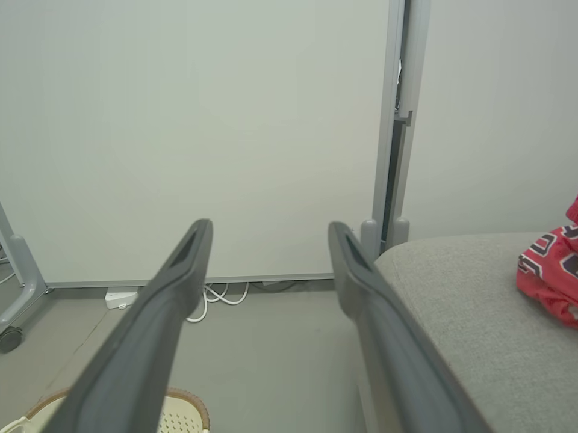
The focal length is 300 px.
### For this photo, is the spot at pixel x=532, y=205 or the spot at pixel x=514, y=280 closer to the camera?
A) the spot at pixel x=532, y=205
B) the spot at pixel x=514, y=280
B)

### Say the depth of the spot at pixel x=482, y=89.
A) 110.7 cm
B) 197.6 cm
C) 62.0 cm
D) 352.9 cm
C)

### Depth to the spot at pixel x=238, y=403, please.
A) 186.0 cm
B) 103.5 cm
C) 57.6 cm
C)

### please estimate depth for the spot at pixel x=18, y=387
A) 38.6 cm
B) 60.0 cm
B)

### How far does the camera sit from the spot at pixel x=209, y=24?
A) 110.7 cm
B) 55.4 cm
B)

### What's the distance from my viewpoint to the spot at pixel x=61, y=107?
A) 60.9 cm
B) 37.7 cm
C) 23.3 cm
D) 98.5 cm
A)

